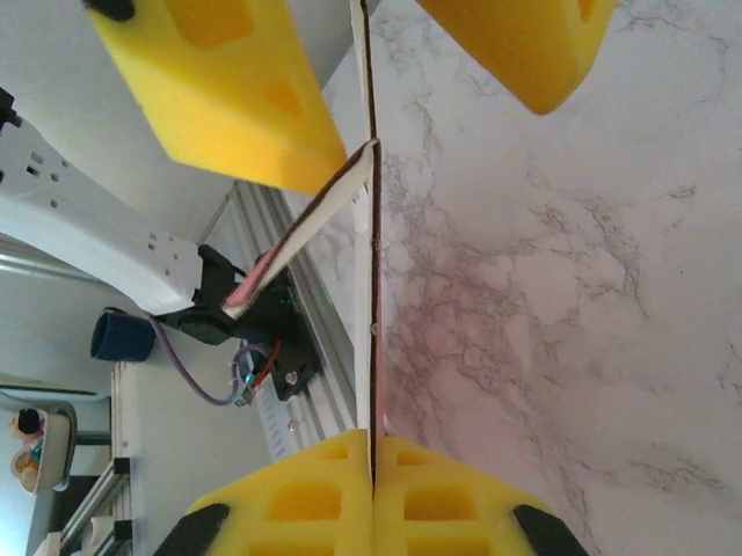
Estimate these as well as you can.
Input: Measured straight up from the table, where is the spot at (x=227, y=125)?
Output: Roughly 0.278 meters.
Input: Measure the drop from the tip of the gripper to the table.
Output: Roughly 0.231 meters.
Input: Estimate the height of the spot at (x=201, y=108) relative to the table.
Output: Roughly 0.282 meters.
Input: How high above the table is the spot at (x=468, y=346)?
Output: Roughly 0.000 meters.
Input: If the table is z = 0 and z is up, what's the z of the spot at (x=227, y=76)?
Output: Roughly 0.281 meters.
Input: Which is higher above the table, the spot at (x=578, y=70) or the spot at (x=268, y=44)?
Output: The spot at (x=268, y=44).
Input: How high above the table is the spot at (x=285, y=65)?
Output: Roughly 0.274 meters.
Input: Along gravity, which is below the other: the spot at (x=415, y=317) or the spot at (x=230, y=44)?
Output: The spot at (x=415, y=317).
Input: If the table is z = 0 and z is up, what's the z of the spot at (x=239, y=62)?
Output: Roughly 0.280 meters.
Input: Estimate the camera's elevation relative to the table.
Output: Roughly 0.302 meters.
